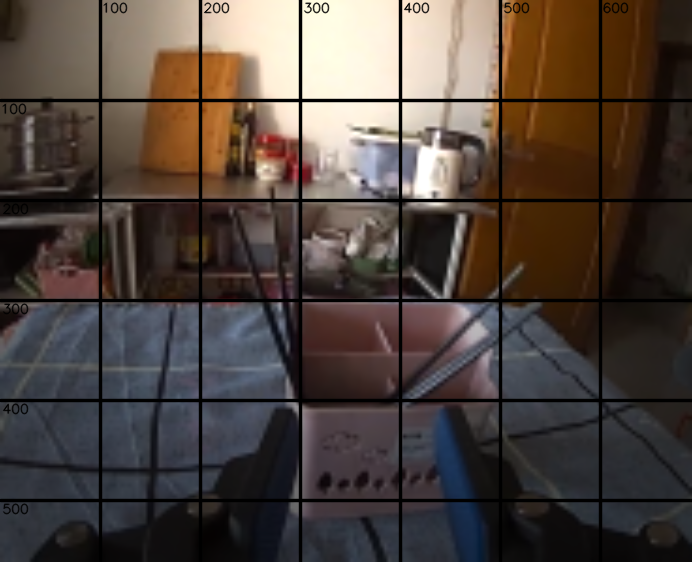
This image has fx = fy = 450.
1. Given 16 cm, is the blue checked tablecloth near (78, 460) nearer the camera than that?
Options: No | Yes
No
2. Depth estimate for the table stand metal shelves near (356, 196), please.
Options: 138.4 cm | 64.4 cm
138.4 cm
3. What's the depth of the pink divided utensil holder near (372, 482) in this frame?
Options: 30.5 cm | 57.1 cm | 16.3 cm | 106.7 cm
30.5 cm
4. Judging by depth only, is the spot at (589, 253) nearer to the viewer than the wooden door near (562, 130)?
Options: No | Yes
No
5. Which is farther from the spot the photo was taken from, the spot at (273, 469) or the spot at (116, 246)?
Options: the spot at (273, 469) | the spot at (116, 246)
the spot at (116, 246)
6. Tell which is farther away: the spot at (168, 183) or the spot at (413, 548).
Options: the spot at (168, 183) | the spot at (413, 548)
the spot at (168, 183)
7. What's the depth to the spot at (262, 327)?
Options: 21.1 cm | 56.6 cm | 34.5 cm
56.6 cm
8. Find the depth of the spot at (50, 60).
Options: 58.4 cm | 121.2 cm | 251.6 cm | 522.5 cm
121.2 cm
